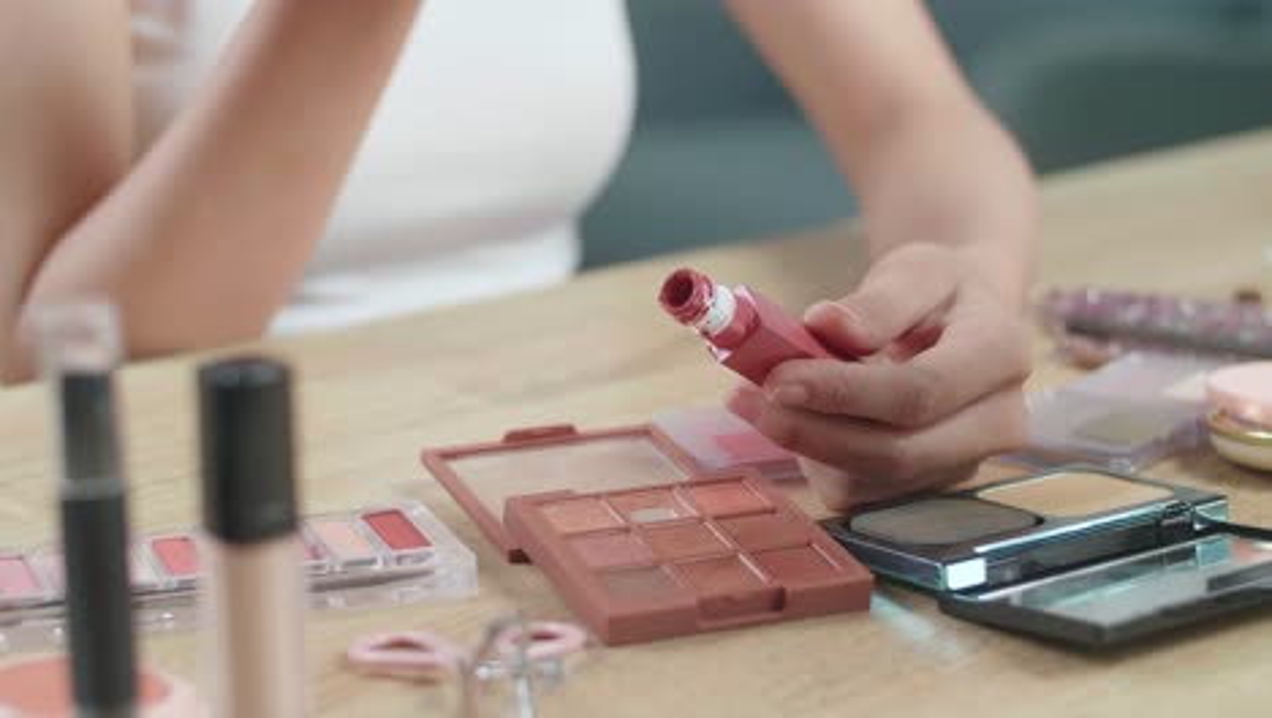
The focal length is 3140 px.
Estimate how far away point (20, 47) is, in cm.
105.9
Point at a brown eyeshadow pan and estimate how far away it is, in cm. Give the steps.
Pixel: (941, 520)
Edge pixels: (852, 526), (1039, 518)
Span in pixels = √((1039 - 852)² + (526 - 518)²) = 187 px
Physical span ≈ 5.1 cm
Distance from the camera = focal length × physical span / span in pixels = 3140 × 5.1 / 187 = 85.6 cm
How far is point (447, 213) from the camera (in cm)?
122.7
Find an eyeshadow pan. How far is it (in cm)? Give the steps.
Pixel: (1074, 493)
Edge pixels: (979, 493), (1170, 493)
Span in pixels = 1170 - 979 = 191 px
Physical span ≈ 5.3 cm
Distance from the camera = focal length × physical span / span in pixels = 3140 × 5.3 / 191 = 87.1 cm
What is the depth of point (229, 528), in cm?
65.3
